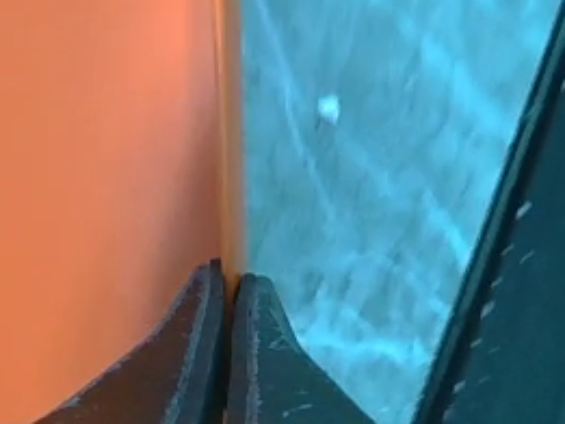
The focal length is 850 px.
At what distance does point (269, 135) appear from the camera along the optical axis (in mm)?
314

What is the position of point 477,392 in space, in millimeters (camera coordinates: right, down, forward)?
(73, 68, 320)

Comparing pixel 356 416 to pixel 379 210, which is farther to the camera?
pixel 379 210

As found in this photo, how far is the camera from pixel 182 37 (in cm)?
16.1

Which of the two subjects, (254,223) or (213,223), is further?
(254,223)

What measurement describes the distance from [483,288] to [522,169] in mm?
50

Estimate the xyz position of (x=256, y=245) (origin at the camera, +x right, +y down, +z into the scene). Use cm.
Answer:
(-0.9, 1.2, 30.9)

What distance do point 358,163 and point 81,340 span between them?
17.7cm

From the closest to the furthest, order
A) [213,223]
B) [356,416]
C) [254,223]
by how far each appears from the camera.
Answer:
[356,416]
[213,223]
[254,223]

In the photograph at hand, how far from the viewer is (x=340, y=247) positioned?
316 millimetres

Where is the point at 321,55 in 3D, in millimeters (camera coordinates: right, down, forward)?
(15, -60, 321)

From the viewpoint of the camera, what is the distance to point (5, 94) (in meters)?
0.16

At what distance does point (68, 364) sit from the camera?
162 millimetres

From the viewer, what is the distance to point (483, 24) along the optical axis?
13.26 inches

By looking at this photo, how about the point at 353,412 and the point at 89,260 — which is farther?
the point at 89,260

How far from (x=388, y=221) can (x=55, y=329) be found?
0.18 m

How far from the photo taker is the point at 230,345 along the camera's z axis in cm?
11.1

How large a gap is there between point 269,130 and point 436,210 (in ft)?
0.23

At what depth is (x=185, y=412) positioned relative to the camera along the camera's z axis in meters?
0.09

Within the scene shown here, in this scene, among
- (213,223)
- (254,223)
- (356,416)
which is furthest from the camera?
(254,223)

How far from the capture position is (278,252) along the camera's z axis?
0.31m

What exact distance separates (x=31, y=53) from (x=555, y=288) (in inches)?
9.31
